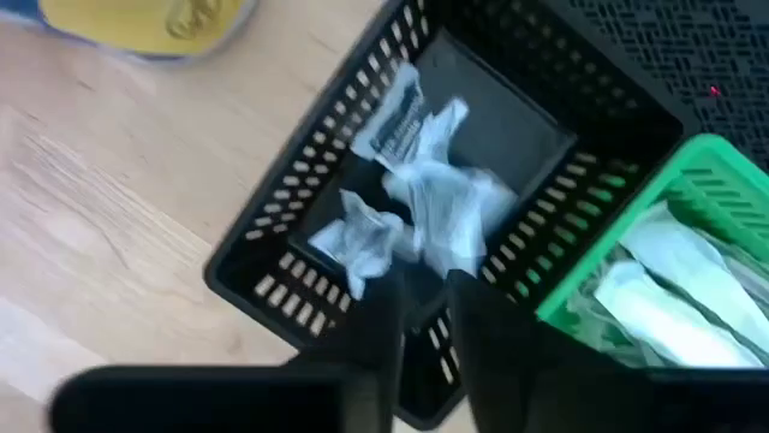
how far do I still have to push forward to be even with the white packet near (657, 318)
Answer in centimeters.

about 3.2 cm

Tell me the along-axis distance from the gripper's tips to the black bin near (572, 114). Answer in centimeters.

about 7.8 cm

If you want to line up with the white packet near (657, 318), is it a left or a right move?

right

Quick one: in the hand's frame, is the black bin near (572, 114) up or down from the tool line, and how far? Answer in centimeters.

up 3.9 cm

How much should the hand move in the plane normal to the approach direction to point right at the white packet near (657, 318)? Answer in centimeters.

right 9.5 cm, down 3.4 cm

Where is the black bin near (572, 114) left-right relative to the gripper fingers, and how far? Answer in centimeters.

right 7.0 cm

